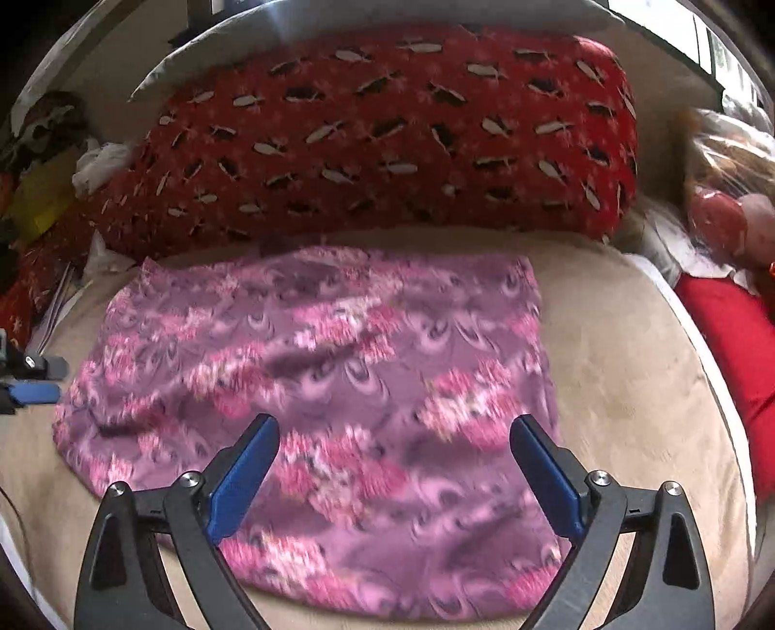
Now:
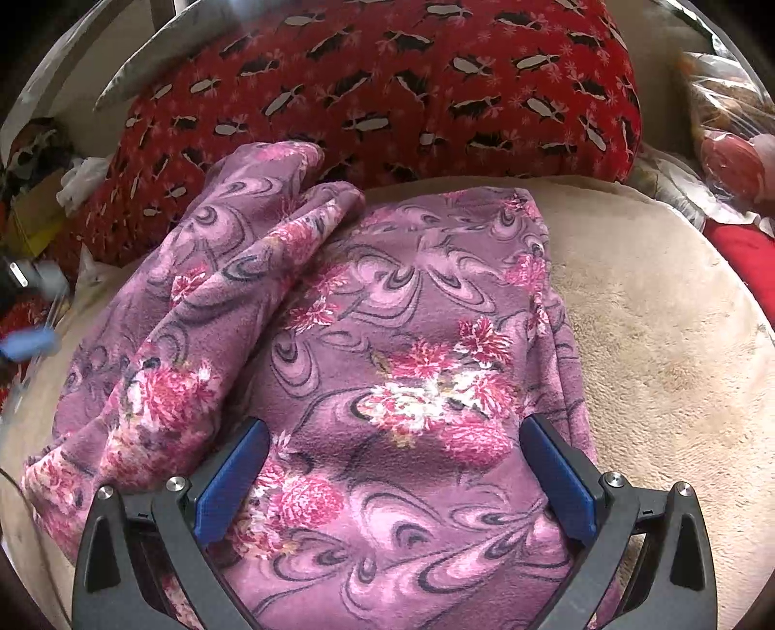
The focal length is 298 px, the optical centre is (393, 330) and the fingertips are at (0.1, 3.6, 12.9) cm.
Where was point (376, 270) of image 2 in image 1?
[421, 321]
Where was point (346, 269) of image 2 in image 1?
[399, 316]
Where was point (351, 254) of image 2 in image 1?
[402, 305]
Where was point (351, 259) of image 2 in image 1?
[402, 309]
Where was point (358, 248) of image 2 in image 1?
[406, 301]
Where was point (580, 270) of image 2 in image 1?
[560, 328]
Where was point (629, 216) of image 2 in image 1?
[607, 279]
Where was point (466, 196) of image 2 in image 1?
[482, 262]
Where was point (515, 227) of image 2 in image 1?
[517, 290]
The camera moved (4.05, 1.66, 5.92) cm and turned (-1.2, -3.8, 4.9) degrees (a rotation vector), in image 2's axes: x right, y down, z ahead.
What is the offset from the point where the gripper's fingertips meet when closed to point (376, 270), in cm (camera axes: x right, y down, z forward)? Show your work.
In image 1: (421, 321)
Lens distortion: small
With the camera's turn undone = (421, 321) rotated by (1.2, 3.8, -4.9) degrees = (440, 311)
Shift in x = 440 − 376 = 64 px
Pixels from centre = 440 − 393 = 47 px
Depth = (focal length × move right − pixels from centre × move ahead) ÷ shift = (298 × 4.05 − 47 × 5.92) ÷ 64 = (1206.9 − 278.24) ÷ 64 = 928.66 ÷ 64 = 14.5 cm
Right of the camera = (x − centre x) × depth ÷ focal length = (376 − 393) × 14.5 ÷ 298 = -0.8 cm
Down from the camera = (y − centre y) × depth ÷ focal length = (270 − 330) × 14.5 ÷ 298 = -2.9 cm
From the fingertips = (right, down, depth) − fingertips = (-0.8, -2.9, 14.5) − (0.1, 3.6, 12.9) = (-0.9, -6.5, 1.6) cm
If I closed now, would that point be between the fingertips? no
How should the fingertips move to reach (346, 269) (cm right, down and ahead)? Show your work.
In image 1: (399, 316)
Lens distortion: small
With the camera's turn undone = (399, 316) rotated by (1.2, 3.8, -4.9) degrees = (417, 308)
Shift in x = 417 − 346 = 71 px
Pixels from centre = 417 − 393 = 24 px
Depth = (focal length × move right − pixels from centre × move ahead) ÷ shift = (298 × 4.05 − 24 × 5.92) ÷ 71 = (1206.9 − 142.08) ÷ 71 = 1064.82 ÷ 71 = 15.0 cm
Right of the camera = (x − centre x) × depth ÷ focal length = (346 − 393) × 15.0 ÷ 298 = -2.4 cm
Down from the camera = (y − centre y) × depth ÷ focal length = (269 − 330) × 15.0 ÷ 298 = -3.1 cm
From the fingertips = (right, down, depth) − fingertips = (-2.4, -3.1, 15.0) − (0.1, 3.6, 12.9) = (-2.5, -6.7, 2.1) cm
If I closed now, would that point be between the fingertips? no
